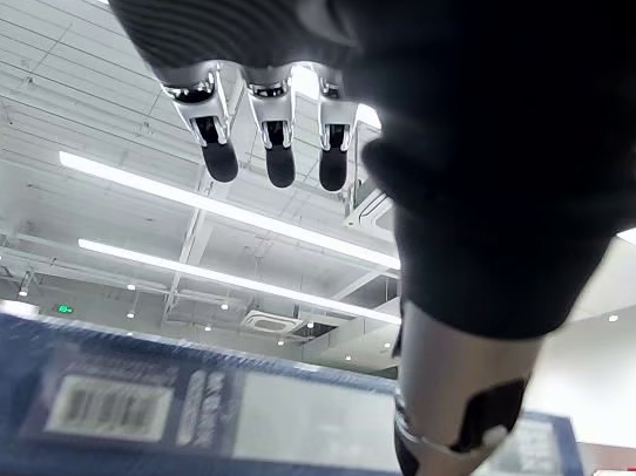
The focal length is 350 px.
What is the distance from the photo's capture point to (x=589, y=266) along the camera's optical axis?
0.193 ft

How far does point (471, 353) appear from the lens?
70 millimetres

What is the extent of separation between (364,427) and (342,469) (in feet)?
0.05

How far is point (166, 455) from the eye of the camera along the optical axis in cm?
9.7

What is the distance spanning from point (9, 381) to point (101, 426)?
2.5cm

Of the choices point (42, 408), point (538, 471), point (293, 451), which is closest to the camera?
point (42, 408)

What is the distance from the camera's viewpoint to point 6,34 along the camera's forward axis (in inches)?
86.70

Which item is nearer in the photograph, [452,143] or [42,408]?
[452,143]

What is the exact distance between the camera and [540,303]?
0.206 feet

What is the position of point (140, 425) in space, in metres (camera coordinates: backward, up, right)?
(-0.098, -0.052, -0.049)

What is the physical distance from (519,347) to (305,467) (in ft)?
0.26

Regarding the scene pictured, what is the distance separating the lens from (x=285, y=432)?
114 mm

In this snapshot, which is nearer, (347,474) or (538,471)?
(347,474)

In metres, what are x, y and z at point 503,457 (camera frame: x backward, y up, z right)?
(-0.142, -0.090, 0.076)

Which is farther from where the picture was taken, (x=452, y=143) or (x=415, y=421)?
(x=415, y=421)

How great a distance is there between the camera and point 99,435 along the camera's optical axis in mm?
93

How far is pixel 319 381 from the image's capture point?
0.13m

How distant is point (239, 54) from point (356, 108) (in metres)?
0.07

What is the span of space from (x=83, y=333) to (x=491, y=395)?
0.10m

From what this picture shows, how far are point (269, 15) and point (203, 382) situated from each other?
9.9 centimetres

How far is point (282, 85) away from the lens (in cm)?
14.2

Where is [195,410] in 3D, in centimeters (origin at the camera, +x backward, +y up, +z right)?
(-10.5, -5.1, -3.6)

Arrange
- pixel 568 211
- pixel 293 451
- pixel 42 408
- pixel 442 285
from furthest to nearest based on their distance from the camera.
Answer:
pixel 293 451, pixel 42 408, pixel 442 285, pixel 568 211
